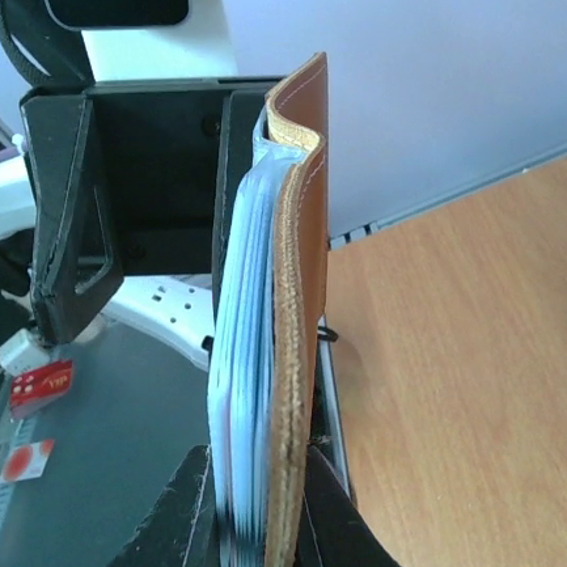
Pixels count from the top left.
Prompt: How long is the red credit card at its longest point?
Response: Somewhere around 4.4 inches.

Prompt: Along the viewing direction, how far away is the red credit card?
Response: 30.1 inches or so.

